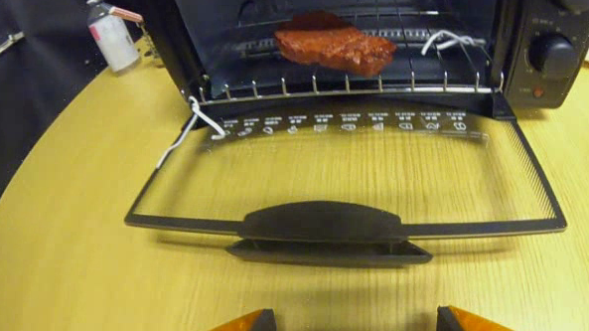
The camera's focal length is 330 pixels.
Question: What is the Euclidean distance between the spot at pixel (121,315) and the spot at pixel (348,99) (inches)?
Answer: 10.2 in.

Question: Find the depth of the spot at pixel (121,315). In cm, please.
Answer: 19.7 cm.

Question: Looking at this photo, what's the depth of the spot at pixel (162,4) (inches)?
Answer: 8.0 in.

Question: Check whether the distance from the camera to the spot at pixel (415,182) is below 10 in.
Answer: Yes.

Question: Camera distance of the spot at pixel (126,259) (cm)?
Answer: 23.1 cm.

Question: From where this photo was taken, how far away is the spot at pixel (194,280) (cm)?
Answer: 20.3 cm.

